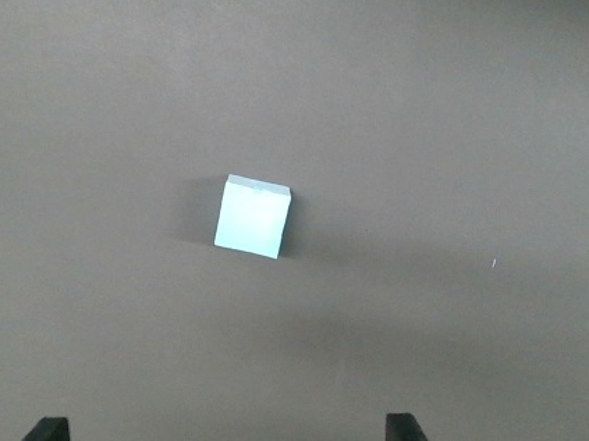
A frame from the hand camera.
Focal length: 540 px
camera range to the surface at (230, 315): 0.567 metres
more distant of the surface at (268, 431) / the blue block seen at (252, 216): The surface at (268, 431)
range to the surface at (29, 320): 0.562 metres
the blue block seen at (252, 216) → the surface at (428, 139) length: 0.191 metres
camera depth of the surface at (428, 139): 0.535 metres
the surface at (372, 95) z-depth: 0.525 metres
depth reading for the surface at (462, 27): 0.515 metres
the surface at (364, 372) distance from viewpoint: 0.584 metres
